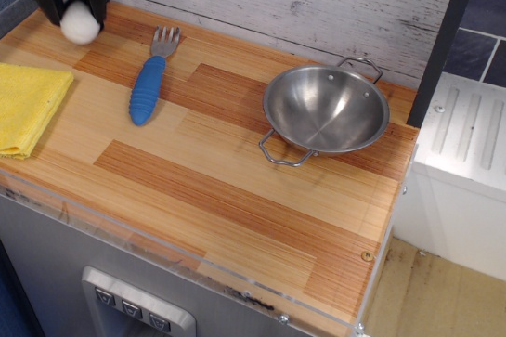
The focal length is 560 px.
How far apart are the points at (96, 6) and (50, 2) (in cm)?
4.0
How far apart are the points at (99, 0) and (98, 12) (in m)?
0.02
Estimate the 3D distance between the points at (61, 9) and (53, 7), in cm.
3.2
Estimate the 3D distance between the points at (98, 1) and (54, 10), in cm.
4.3
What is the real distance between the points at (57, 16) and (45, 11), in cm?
1.2
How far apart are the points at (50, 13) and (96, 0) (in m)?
0.05
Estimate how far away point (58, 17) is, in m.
0.52
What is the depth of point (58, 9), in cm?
52.2
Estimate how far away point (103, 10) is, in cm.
51.9
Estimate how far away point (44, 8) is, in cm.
50.8
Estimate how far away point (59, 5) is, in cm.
53.2
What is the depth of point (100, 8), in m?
0.52
